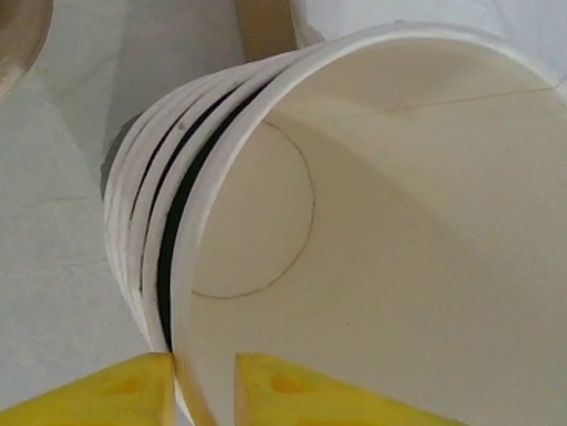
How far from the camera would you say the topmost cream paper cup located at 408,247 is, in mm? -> 169 millimeters.
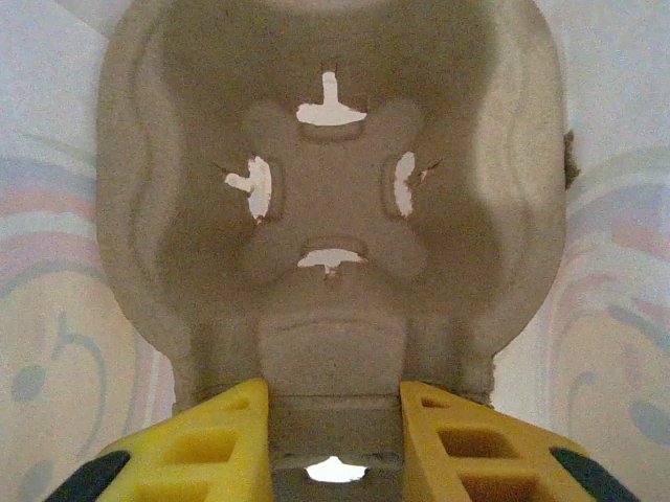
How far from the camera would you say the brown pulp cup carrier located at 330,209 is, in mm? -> 130 millimeters.
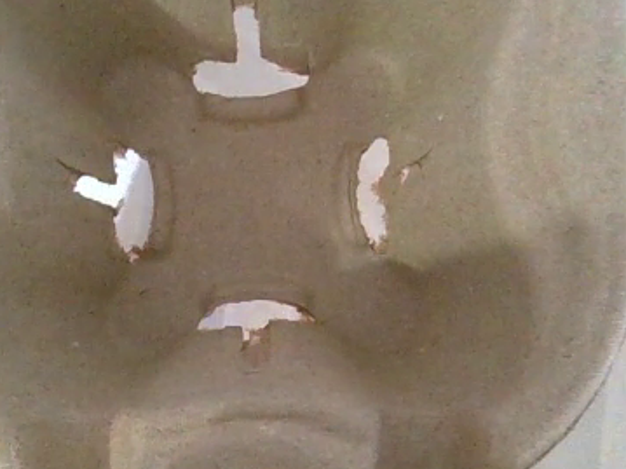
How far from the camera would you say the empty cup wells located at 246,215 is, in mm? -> 133 millimeters.
